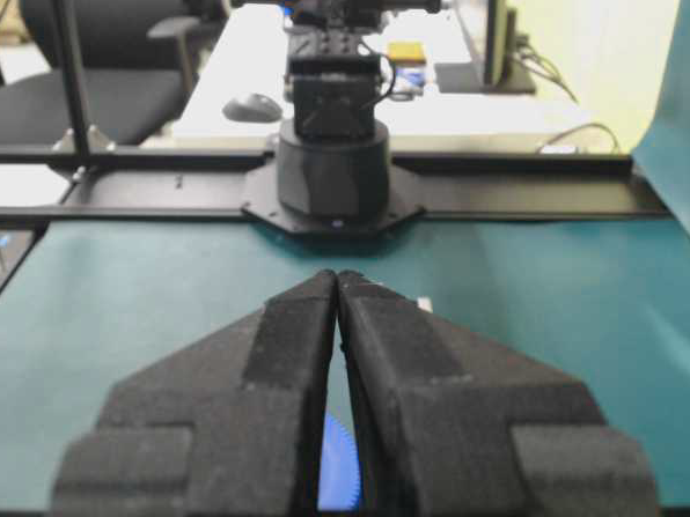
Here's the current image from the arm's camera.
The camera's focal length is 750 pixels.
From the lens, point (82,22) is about 207.3 cm away.
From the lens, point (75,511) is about 7.6 cm away.
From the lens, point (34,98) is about 193.3 cm away.
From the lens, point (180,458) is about 7.9 cm away.
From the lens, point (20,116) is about 182.2 cm away.
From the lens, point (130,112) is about 181.9 cm away.
